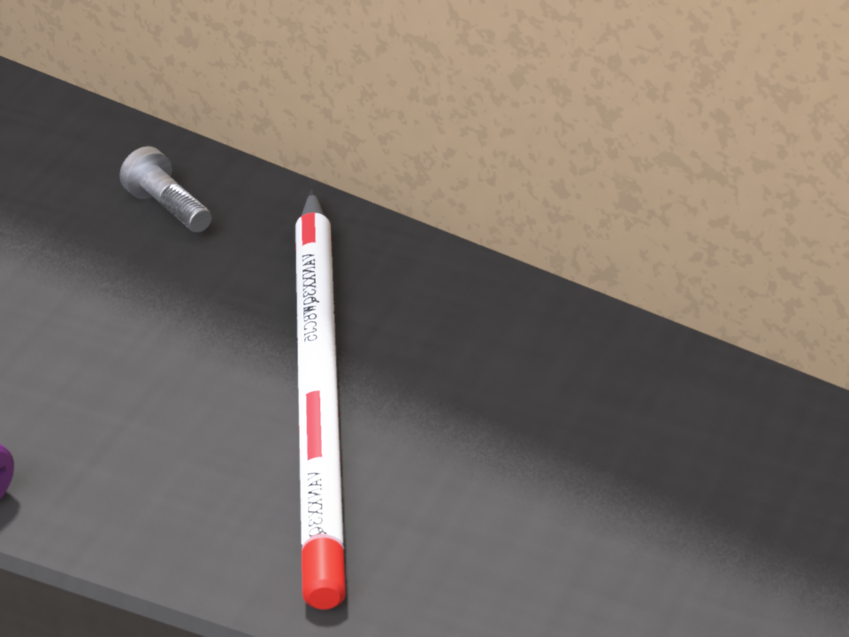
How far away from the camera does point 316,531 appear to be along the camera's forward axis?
0.395 m

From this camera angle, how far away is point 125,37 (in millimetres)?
505

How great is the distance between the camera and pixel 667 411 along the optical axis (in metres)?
0.431

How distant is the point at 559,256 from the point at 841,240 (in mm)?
69

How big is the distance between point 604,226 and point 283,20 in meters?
0.084

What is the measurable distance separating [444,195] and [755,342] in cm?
7.6

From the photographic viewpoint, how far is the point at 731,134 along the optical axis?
41.7 cm

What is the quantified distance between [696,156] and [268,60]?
0.350 ft

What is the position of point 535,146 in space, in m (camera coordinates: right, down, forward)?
(0.023, -0.035, 0.449)

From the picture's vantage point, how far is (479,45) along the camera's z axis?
1.452 feet

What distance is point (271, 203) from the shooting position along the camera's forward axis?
487 millimetres

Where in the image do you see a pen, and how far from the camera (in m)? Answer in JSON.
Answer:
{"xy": [318, 413], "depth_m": 0.420}

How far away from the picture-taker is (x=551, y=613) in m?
0.389

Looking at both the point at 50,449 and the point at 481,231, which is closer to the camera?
the point at 50,449

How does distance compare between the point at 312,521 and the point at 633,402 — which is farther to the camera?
the point at 633,402

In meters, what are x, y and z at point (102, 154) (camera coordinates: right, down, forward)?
(-0.074, -0.038, 0.502)

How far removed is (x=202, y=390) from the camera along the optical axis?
0.437 m

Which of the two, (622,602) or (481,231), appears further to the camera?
(481,231)
